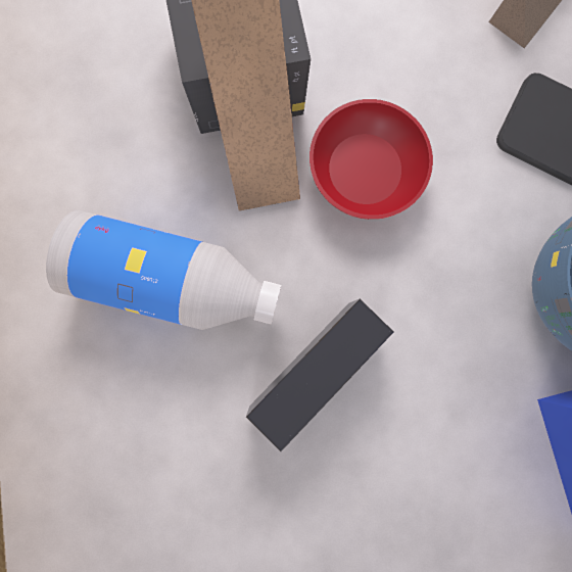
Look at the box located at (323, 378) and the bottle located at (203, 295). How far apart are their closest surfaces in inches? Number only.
1.3

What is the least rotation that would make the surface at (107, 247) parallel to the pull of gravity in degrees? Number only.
77

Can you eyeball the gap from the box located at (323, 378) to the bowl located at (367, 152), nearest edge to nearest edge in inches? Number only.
2.5

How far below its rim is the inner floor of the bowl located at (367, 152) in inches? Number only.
0.9

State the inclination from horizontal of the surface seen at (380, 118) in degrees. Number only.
54

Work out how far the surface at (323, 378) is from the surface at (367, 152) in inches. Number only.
7.5

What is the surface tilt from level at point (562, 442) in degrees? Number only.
90

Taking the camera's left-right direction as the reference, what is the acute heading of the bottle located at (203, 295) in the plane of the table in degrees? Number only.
14

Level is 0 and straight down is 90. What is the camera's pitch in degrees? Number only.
84

